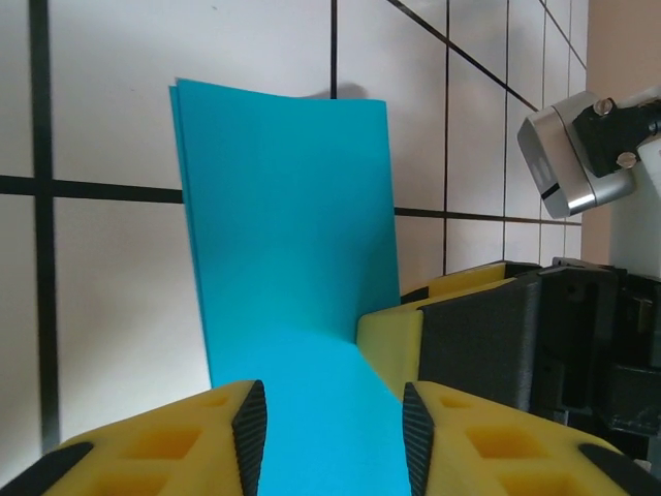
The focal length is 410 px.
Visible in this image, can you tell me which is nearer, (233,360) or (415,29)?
(233,360)

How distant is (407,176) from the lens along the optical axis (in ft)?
0.682

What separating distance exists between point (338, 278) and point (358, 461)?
0.279ft

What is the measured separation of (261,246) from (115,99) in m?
0.061

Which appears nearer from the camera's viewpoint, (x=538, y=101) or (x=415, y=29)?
(x=415, y=29)

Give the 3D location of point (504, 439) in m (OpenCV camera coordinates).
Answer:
(0.031, 0.034, 0.072)

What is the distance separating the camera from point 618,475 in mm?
57

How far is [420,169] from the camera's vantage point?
0.218 m

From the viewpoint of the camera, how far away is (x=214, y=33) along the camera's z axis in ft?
0.404

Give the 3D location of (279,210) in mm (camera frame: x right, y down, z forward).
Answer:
(-17, -14, 144)

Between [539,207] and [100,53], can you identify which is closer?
[100,53]

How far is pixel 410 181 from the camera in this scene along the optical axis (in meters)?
0.211

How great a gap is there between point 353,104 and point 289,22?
41 millimetres

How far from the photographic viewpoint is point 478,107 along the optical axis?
0.892ft

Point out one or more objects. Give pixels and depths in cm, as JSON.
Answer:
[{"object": "paper", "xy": [289, 239], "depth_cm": 14.8}]

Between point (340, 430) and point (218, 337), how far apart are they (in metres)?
0.077

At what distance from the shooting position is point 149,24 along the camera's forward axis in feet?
0.356

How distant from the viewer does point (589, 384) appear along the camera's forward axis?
12.5 cm
